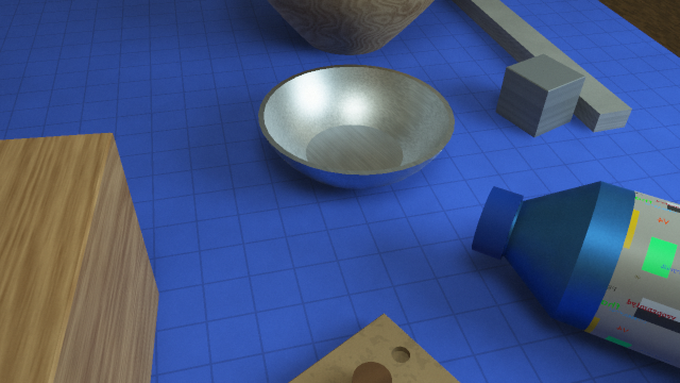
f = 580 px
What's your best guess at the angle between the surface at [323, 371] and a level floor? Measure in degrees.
roughly 0 deg
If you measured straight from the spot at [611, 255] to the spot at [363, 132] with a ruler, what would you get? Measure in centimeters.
roughly 17 cm
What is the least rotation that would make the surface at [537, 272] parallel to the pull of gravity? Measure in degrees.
roughly 3 deg
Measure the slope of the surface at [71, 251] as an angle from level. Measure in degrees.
roughly 0 deg
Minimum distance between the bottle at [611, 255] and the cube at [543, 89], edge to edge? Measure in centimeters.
roughly 10 cm
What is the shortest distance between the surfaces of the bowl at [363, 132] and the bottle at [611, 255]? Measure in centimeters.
roughly 4 cm
